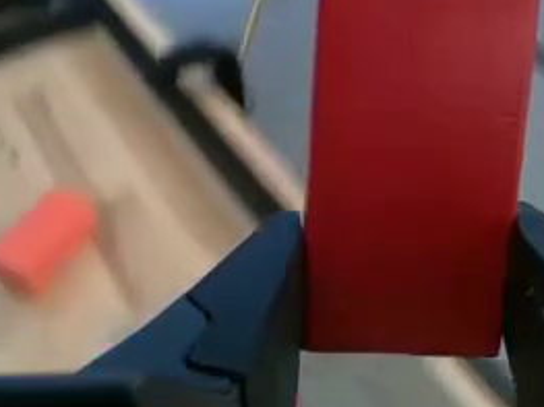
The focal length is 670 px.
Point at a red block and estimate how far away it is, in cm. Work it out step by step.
Pixel: (427, 48)
Opposite edges: (310, 139), (523, 155)
Apparent size = √((523 - 310)² + (155 - 139)²) = 214 px
Actual size ≈ 3.0 cm
Depth = focal length · actual size / apparent size = 670 · 3.0 / 214 = 9.4 cm
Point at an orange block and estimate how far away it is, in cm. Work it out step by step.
Pixel: (50, 234)
Opposite edges: (5, 282), (89, 199)
Apparent size = √((89 - 5)² + (282 - 199)²) = 118 px
Actual size ≈ 6.8 cm
Depth = focal length · actual size / apparent size = 670 · 6.8 / 118 = 38.6 cm
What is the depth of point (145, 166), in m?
0.488
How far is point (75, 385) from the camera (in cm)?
3.6
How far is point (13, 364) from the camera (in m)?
0.377
